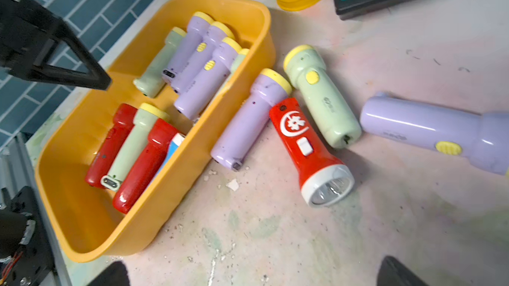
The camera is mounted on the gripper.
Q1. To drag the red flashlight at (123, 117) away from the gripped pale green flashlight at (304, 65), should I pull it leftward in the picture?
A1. Yes

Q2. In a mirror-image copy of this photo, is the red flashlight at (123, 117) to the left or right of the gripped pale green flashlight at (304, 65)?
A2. Right

